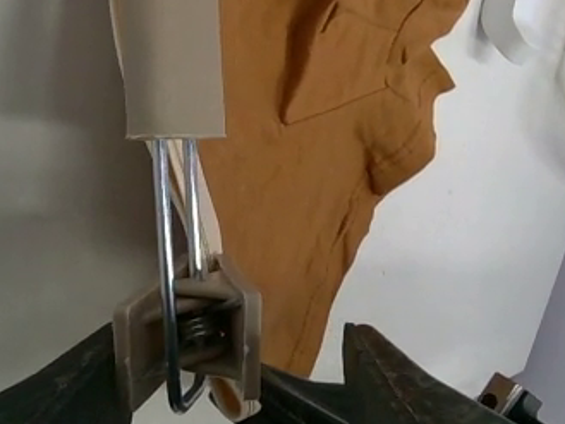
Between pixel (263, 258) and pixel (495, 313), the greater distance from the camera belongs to pixel (495, 313).
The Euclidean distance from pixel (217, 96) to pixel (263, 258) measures 16 centimeters.
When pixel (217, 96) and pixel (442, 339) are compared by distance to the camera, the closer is pixel (217, 96).
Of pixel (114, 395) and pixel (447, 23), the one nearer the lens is pixel (114, 395).
